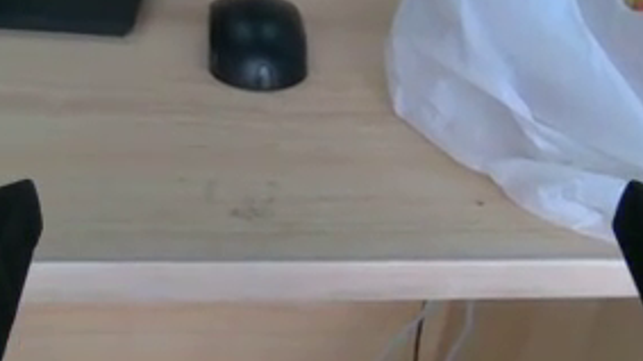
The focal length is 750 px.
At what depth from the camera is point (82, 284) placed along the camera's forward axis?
254 millimetres

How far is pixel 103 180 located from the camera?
0.296 metres

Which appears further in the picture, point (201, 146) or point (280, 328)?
point (280, 328)

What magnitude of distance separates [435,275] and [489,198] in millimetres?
55

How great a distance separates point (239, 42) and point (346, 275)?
15.8 cm

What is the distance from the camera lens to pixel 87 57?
0.389 meters

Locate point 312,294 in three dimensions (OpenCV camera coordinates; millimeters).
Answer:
(-4, 42, 271)

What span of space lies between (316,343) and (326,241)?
70.3 centimetres

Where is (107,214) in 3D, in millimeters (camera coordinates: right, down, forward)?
(-81, 13, 277)

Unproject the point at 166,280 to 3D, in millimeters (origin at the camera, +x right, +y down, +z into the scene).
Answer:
(-55, 36, 259)

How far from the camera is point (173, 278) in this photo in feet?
0.850

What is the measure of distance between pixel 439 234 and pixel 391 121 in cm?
9.0

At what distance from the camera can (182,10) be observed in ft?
1.496

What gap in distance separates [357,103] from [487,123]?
74mm

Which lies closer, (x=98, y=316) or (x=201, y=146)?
(x=201, y=146)

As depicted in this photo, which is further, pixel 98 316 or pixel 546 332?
pixel 98 316

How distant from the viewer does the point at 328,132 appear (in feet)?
1.147

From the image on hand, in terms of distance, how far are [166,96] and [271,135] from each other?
0.060 meters

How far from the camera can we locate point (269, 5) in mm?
397

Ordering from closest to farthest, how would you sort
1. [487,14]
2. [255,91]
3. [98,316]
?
[487,14], [255,91], [98,316]

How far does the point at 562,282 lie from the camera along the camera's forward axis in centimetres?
28.8

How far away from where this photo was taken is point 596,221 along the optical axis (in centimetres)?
29.8

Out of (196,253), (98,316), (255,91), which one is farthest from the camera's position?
(98,316)
